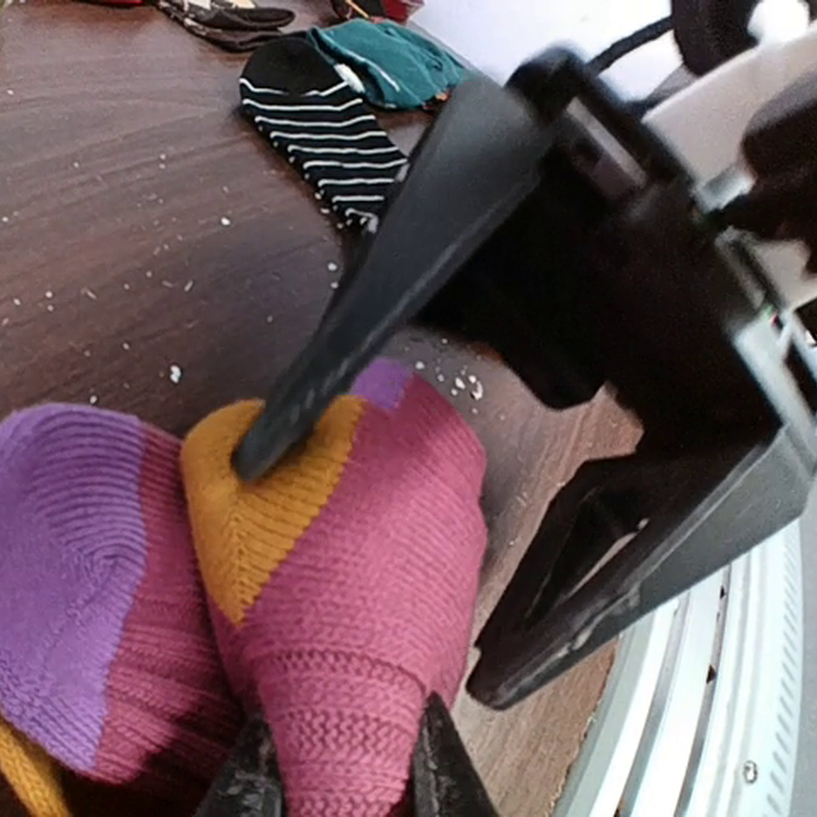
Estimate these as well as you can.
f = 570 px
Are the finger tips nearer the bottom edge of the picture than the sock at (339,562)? Yes.
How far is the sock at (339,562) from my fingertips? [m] 0.033 meters from the fingertips.
